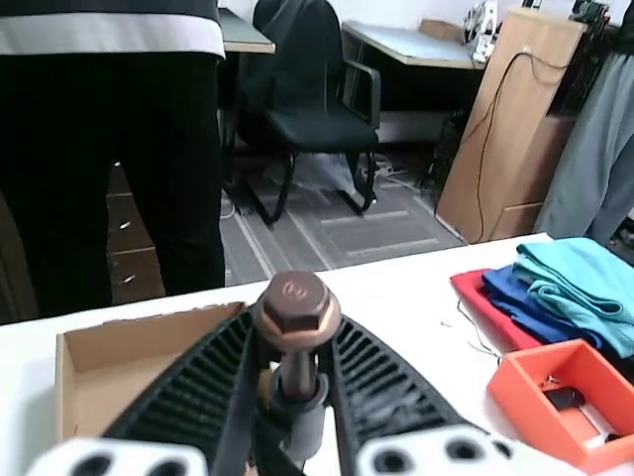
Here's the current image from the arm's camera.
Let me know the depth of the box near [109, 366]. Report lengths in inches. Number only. 15.3
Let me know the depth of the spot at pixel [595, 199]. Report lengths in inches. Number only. 67.3
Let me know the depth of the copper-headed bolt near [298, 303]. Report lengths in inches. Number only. 4.4
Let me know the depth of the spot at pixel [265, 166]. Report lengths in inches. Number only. 82.1
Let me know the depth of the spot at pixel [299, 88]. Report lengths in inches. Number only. 68.9
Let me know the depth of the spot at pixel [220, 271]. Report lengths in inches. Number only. 40.1
